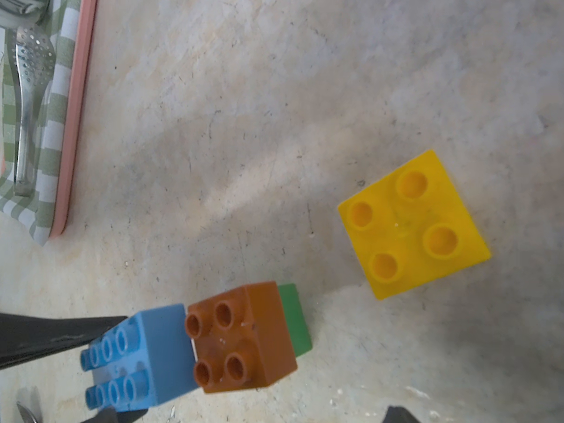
Prompt: What's the camera's distance to point (413, 153)?
a) 23 centimetres
b) 4 centimetres
c) 7 centimetres
d) 13 centimetres
Response: d)

Prompt: how far apart point (291, 187) and point (409, 157)
a) 6 centimetres
b) 3 centimetres
c) 2 centimetres
d) 1 centimetre
Response: a)

Prompt: What distance separates point (316, 91) from the camera?
a) 16 centimetres
b) 8 centimetres
c) 4 centimetres
d) 32 centimetres
Response: a)

Prompt: Point (291, 187): how much farther than point (462, 274)?
a) 4 centimetres
b) 8 centimetres
Response: a)

Prompt: I'm wondering how far point (462, 274) is from point (400, 353).
a) 4 centimetres
b) 2 centimetres
c) 7 centimetres
d) 12 centimetres
Response: a)

Prompt: Judging from the image, how far is point (413, 153) from point (316, 91)?
a) 5 centimetres
b) 1 centimetre
c) 3 centimetres
Response: a)

